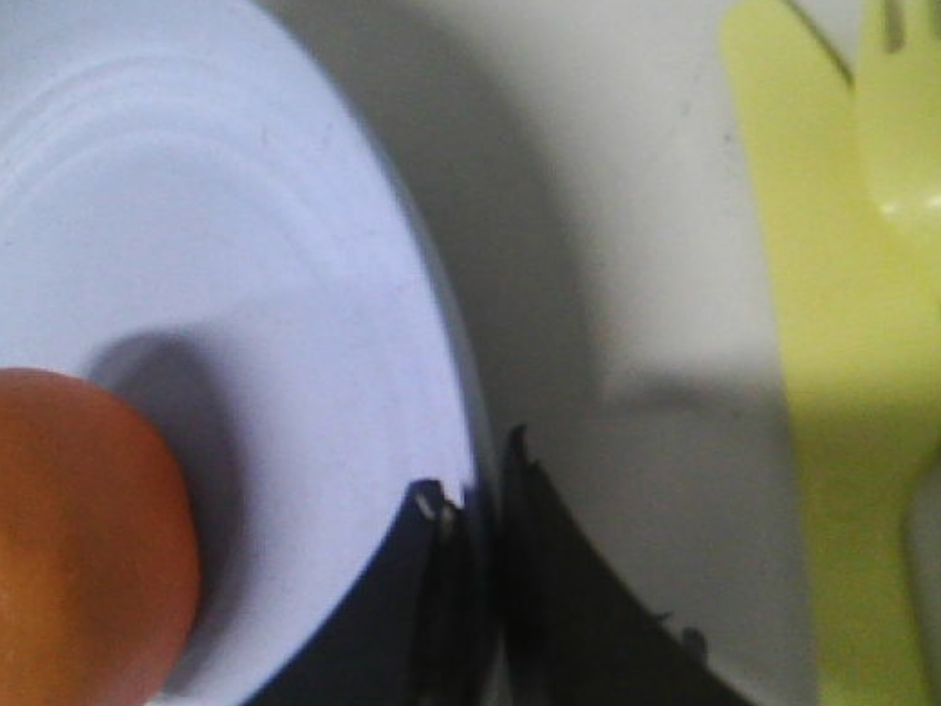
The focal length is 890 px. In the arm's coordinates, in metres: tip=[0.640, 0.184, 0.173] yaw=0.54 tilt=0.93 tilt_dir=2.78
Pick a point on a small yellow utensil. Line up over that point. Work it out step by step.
Small yellow utensil: pixel (864, 349)
Going straight down, the gripper lands at: (624, 551)
Error right in the image: about 0.040 m
Error up in the image: about 0.025 m
Image right, in the arm's axes = (cos(yaw), sin(yaw)) = (cos(0.54), sin(0.54)) = (0.858, 0.514)
Image up, in the arm's axes = (-sin(yaw), cos(yaw)) = (-0.514, 0.858)
Move = error right * image right + error up * image up = 0.040 * (0.858, 0.514) + 0.025 * (-0.514, 0.858) = (0.021, 0.042) m
New position = tip + move = (0.640, 0.184) + (0.021, 0.042) = (0.661, 0.226) m
Distance to move = sqrt(0.021^2 + 0.042^2) = 0.047 m
Lined up before the move (within 0.02 m)? 0.047 >= 0.02, so no
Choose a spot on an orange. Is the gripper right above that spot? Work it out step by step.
Orange: pixel (46, 538)
Going straight down, the gripper lands at: (624, 551)
Error right in the image: about -0.069 m
Error up in the image: about 0.004 m
Image right, in the arm's axes = (cos(yaw), sin(yaw)) = (cos(0.54), sin(0.54)) = (0.858, 0.514)
Image up, in the arm's axes = (-sin(yaw), cos(yaw)) = (-0.514, 0.858)
Move = error right * image right + error up * image up = -0.069 * (0.858, 0.514) + 0.004 * (-0.514, 0.858) = (-0.061, -0.032) m
New position = tip + move = (0.640, 0.184) + (-0.061, -0.032) = (0.579, 0.152) m
Distance to move = sqrt((-0.061)^2 + (-0.032)^2) = 0.069 m
Lined up (within 0.02 m)? 0.069 >= 0.02, so no
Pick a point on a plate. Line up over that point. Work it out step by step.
Plate: pixel (147, 204)
Going straight down, the gripper lands at: (624, 551)
Error right in the image: about -0.085 m
Error up in the image: about 0.073 m
Image right, in the arm's axes = (cos(yaw), sin(yaw)) = (cos(0.54), sin(0.54)) = (0.858, 0.514)
Image up, in the arm's axes = (-sin(yaw), cos(yaw)) = (-0.514, 0.858)
Move = error right * image right + error up * image up = -0.085 * (0.858, 0.514) + 0.073 * (-0.514, 0.858) = (-0.110, 0.019) m
New position = tip + move = (0.640, 0.184) + (-0.110, 0.019) = (0.530, 0.203) m
Distance to move = sqrt((-0.110)^2 + 0.019^2) = 0.112 m
Lined up before the move (within 0.02 m)? 0.112 >= 0.02, so no
